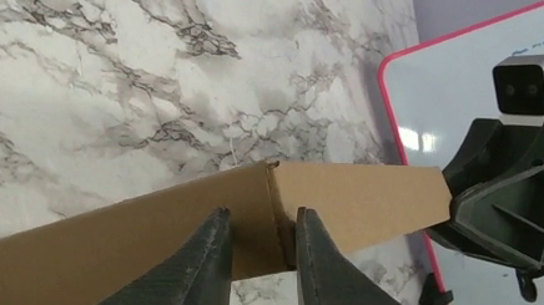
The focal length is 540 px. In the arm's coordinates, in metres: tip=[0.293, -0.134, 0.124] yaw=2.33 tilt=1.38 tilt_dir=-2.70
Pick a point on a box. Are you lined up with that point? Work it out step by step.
Box: pixel (66, 263)
Spot straight below the gripper: (134, 236)
Offset right in the picture ≈ 0.001 m
Offset up in the picture ≈ -0.006 m
Picture right, in the arm's axes = (cos(yaw), sin(yaw)) = (cos(2.33), sin(2.33)) = (-0.688, 0.725)
Picture up, in the arm's axes = (-sin(yaw), cos(yaw)) = (-0.725, -0.688)
Move = offset right × picture right + offset up × picture up = 0.001 × (-0.688, 0.725) + (-0.006) × (-0.725, -0.688) = (0.004, 0.005) m
New position = tip + move = (0.293, -0.134) + (0.004, 0.005) = (0.297, -0.129) m
Distance to move = √(0.004² + 0.005²) = 0.006 m
Lined up (within 0.02 m)? 0.006 < 0.02, so yes
